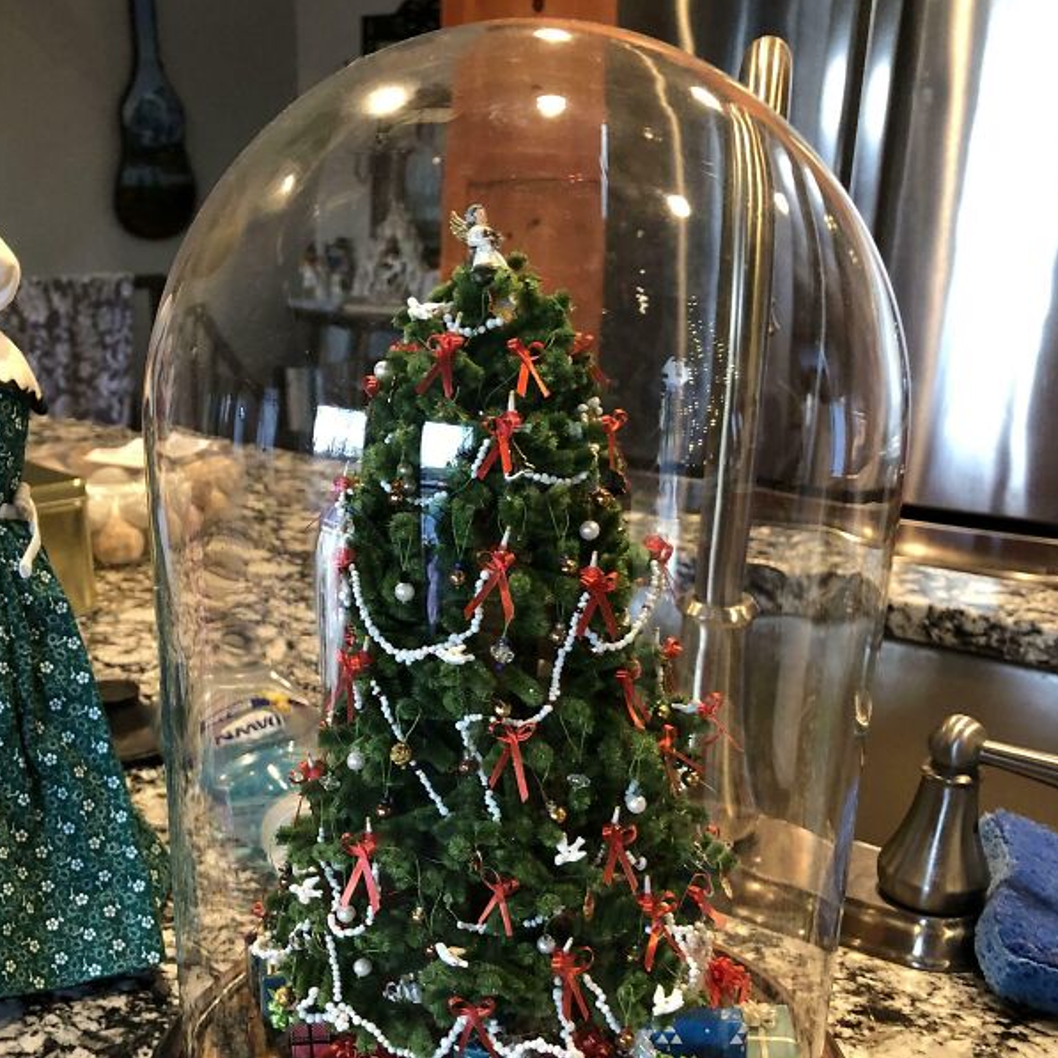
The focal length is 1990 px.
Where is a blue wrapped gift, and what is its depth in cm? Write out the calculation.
Position in the image: (707, 1041)
Edges: (665, 1025), (745, 1057)
Size in pixels = sqrt((745 - 665)**2 + (1057 - 1025)**2) = 86 px
True size ~ 2.6 cm
Distance from the camera = focal length * true size / size in pixels = 1990 * 2.6 / 86 = 60.2 cm
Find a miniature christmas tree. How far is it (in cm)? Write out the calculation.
Position in the image: (493, 711)
Edges: (479, 208), (493, 1044)
Size in pixels = sqrt((493 - 479)**2 + (1044 - 208)**2) = 836 px
True size ~ 23.6 cm
Distance from the camera = focal length * true size / size in pixels = 1990 * 23.6 / 836 = 56.2 cm
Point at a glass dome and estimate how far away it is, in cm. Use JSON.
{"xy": [518, 660], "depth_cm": 55.8}
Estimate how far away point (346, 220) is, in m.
0.614
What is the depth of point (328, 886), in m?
0.579
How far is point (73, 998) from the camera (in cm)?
67.6
